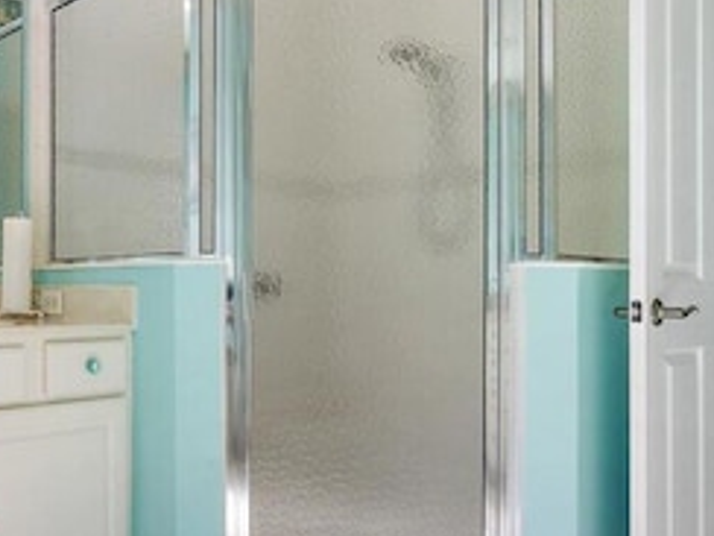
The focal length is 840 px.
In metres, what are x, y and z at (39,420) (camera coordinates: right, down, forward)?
(-0.74, 0.35, 1.83)

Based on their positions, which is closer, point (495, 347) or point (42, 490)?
point (42, 490)

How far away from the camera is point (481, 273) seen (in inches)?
87.4

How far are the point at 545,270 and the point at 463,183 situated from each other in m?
0.30

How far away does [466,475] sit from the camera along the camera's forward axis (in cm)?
221

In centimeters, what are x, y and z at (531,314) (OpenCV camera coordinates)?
(39, 12, 216)

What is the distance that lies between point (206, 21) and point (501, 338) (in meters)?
1.08

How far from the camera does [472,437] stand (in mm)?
2208

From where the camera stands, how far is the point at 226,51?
219 centimetres

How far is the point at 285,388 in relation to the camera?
2186 millimetres

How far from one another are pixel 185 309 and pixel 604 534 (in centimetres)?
119

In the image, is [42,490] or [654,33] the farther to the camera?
[654,33]

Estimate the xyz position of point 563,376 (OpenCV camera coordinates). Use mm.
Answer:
(463, 269, 2147)

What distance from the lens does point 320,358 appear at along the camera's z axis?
2.26 m

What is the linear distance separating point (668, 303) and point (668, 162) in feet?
1.10

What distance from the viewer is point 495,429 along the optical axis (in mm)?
2168

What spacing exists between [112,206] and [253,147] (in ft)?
1.42

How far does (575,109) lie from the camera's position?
2.43 metres

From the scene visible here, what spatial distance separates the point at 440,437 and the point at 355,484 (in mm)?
250

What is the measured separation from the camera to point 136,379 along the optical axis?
2113 millimetres
